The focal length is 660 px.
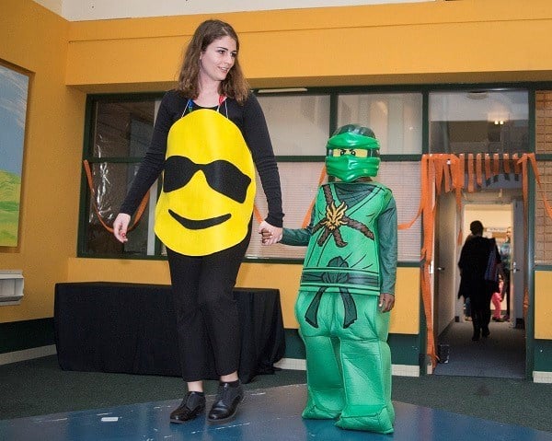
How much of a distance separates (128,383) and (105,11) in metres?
3.35

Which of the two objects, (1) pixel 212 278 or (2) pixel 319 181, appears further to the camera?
(2) pixel 319 181

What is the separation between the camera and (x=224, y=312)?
7.79ft

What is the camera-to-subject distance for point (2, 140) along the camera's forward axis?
16.8 feet

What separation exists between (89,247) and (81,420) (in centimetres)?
388

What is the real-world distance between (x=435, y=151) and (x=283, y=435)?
3.73 meters

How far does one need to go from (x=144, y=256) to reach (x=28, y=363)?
1329mm

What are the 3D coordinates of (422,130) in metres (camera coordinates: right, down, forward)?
(1.24, -0.76, 5.61)

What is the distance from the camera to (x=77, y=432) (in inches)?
92.7

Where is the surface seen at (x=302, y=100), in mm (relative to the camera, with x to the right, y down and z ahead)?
(232, -1058, 5875)

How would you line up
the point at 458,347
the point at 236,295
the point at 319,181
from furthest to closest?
the point at 458,347, the point at 319,181, the point at 236,295

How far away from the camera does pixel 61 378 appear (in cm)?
481

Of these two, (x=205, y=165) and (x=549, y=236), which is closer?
(x=205, y=165)

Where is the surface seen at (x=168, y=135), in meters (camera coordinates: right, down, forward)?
(-0.40, -0.32, 2.49)

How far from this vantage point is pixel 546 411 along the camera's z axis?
407cm

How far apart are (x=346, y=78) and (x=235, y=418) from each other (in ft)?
11.8

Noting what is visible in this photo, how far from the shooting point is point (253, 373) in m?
4.78

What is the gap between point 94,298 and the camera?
5094 mm

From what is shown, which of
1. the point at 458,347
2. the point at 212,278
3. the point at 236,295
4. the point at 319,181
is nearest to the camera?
the point at 212,278

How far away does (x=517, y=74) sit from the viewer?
17.1 feet

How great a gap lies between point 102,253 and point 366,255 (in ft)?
13.4

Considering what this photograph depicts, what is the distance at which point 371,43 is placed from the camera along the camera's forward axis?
5336 millimetres

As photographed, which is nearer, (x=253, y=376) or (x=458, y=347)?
(x=253, y=376)
